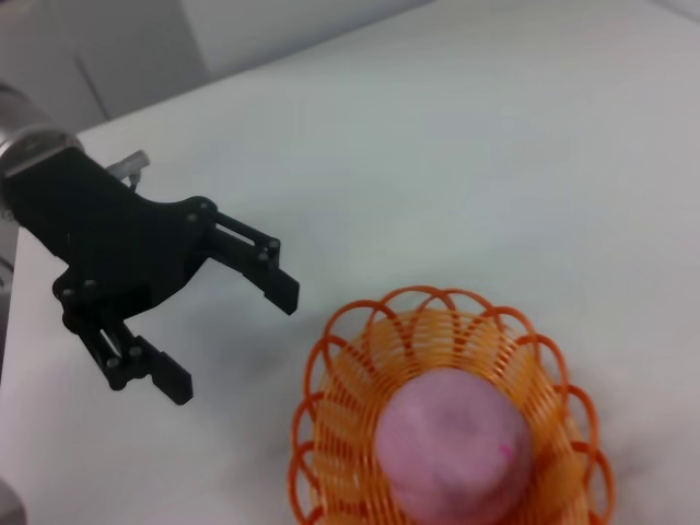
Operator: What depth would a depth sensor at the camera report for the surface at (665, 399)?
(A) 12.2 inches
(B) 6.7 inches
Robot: A
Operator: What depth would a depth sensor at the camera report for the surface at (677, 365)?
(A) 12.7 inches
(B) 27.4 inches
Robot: A
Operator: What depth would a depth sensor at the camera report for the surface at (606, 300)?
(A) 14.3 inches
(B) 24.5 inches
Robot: A
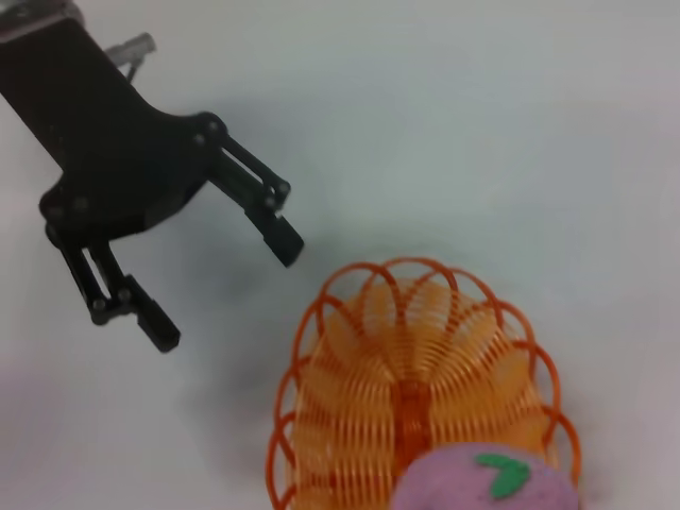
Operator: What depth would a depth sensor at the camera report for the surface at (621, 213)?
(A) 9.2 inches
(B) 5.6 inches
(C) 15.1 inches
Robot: C
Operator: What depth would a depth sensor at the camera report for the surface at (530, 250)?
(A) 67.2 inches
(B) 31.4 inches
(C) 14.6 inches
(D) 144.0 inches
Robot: C
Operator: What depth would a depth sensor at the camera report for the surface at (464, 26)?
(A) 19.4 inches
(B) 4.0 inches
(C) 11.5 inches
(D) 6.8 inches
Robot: A
